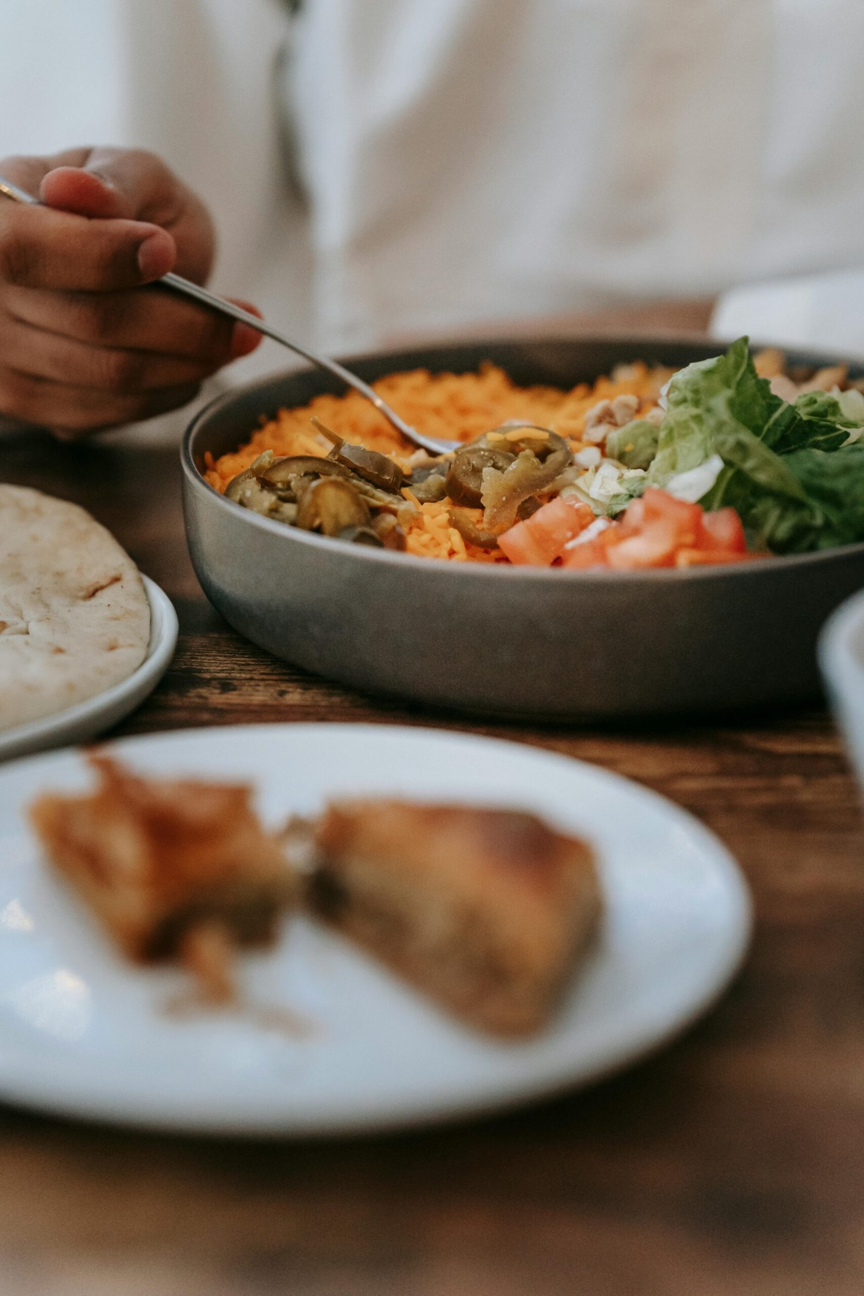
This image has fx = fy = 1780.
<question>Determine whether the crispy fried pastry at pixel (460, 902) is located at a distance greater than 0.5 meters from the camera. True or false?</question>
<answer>false</answer>
